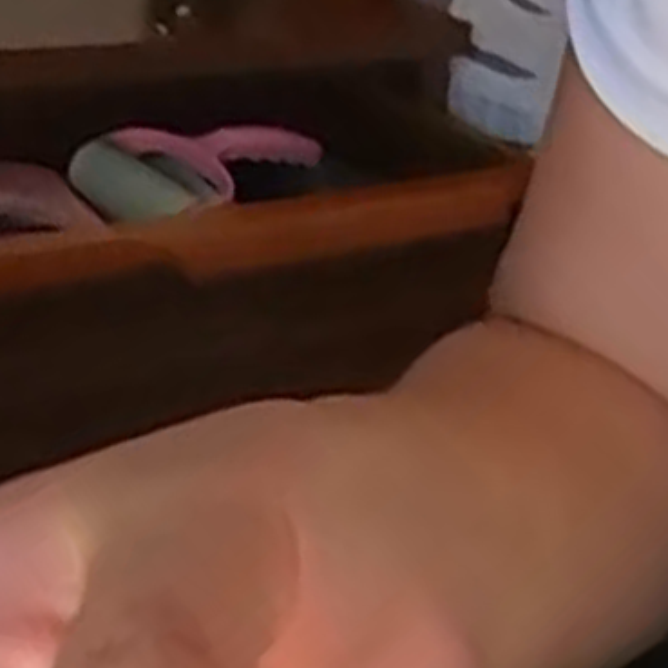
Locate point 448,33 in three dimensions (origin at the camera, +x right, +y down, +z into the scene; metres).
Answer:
(0.094, -0.249, 1.094)

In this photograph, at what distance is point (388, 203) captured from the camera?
714 mm

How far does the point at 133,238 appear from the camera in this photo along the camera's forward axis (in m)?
0.621

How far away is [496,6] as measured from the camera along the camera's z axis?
1.111 meters

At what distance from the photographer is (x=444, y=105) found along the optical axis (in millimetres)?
1058

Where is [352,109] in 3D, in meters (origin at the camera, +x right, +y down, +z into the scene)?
(0.014, -0.172, 1.015)

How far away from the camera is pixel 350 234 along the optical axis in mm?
693

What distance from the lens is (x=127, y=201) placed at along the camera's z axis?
36.70 inches

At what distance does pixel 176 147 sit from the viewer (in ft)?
3.029

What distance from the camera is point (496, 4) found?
1.112 metres

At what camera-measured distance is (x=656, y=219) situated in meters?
0.302
